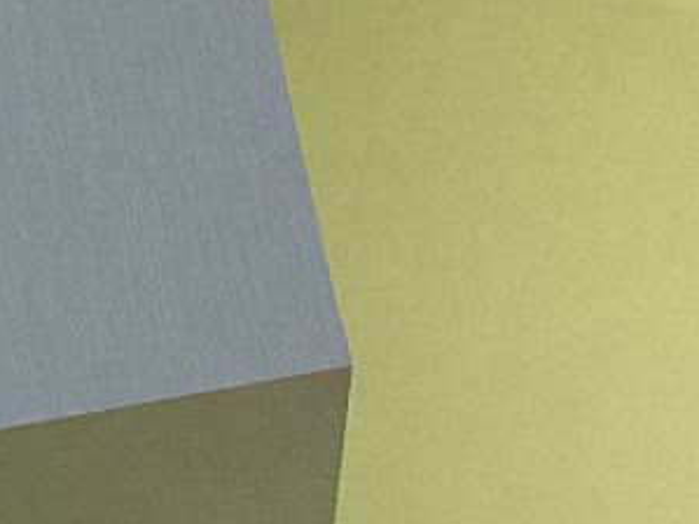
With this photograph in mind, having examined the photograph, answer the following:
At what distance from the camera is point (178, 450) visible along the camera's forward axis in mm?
801

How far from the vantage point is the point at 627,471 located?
1333mm

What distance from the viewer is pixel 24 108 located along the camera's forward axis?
0.797 m

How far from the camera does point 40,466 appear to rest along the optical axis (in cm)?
79.1

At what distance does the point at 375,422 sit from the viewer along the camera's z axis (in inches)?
52.66

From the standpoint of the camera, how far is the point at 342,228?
1373 mm

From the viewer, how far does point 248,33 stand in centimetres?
80.8
